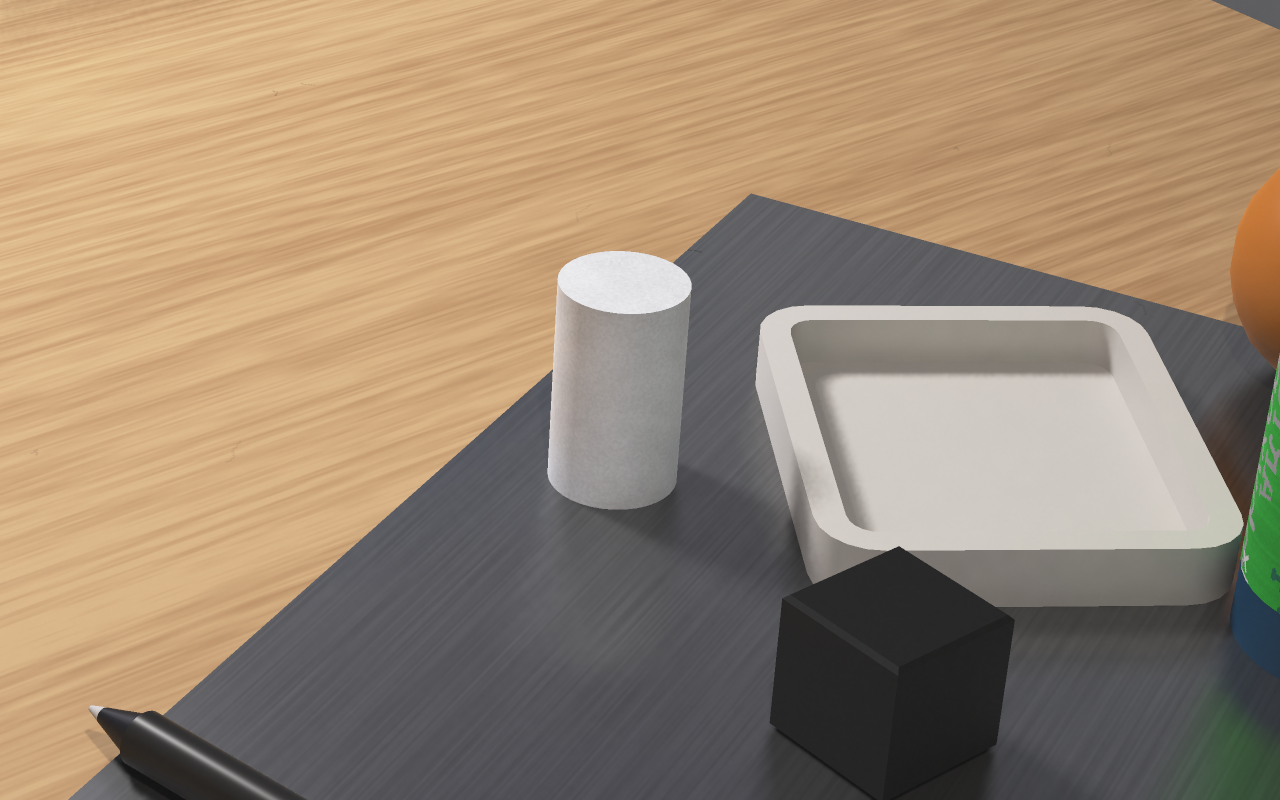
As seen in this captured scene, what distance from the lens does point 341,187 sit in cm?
81.0

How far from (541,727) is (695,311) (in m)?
0.183

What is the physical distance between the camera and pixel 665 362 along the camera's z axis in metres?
0.657

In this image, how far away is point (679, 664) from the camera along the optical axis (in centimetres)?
62.1

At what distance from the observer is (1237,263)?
72.5 centimetres

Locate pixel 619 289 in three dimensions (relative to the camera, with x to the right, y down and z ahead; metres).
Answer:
(-0.004, -0.024, 0.656)

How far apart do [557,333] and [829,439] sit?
0.077 metres

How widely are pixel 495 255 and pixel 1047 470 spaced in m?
0.168

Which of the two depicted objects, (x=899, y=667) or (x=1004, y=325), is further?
(x=1004, y=325)

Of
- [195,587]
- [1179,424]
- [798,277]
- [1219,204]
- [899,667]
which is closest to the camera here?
[899,667]

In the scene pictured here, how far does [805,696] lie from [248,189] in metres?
0.280

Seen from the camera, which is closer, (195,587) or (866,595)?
(866,595)

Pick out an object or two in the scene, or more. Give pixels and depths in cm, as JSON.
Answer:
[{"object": "cube", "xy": [890, 672], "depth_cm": 56.9}]

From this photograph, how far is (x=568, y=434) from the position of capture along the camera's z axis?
2.188 ft

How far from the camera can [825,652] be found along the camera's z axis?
582 millimetres

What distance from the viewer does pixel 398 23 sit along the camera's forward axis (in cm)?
91.0

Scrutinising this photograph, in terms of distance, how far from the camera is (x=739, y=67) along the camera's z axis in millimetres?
897

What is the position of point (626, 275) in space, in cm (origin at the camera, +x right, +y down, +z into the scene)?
(-0.3, -2.8, 66.2)
